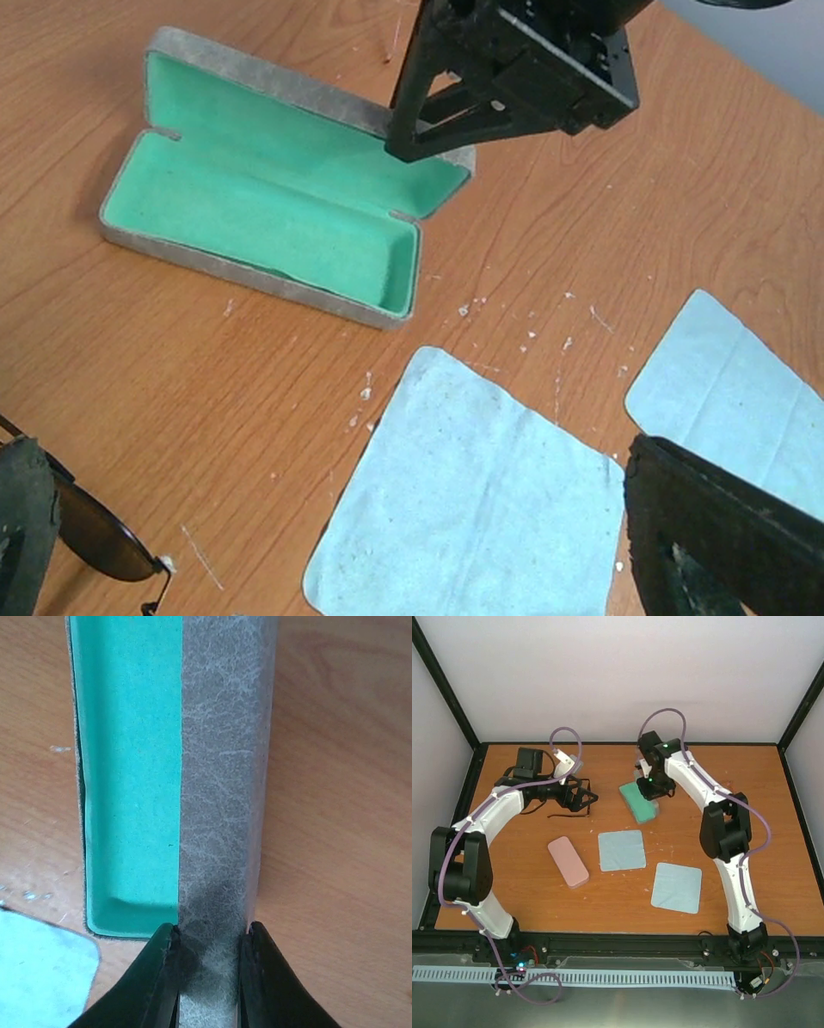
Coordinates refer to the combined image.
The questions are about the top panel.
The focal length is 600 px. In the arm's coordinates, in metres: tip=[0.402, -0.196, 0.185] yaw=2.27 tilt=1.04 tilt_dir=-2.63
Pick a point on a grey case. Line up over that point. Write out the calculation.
Grey case: pixel (259, 195)
Where the gripper would land: (203, 577)
Gap right in the picture ~ 0.008 m
Gap up in the picture ~ 0.185 m
Picture right, in the arm's axes = (cos(yaw), sin(yaw)) = (cos(2.27), sin(2.27)) = (-0.644, 0.765)
Picture up, in the arm's axes = (-sin(yaw), cos(yaw)) = (-0.765, -0.644)
Move = gap right * picture right + gap up * picture up = 0.008 * (-0.644, 0.765) + 0.185 * (-0.765, -0.644) = (-0.147, -0.113) m
New position = tip + move = (0.402, -0.196) + (-0.147, -0.113) = (0.255, -0.309) m
Length of the move = sqrt((-0.147)**2 + (-0.113)**2) = 0.185 m
Lined up to begin with (within 0.02 m)? 0.185 >= 0.02, so no
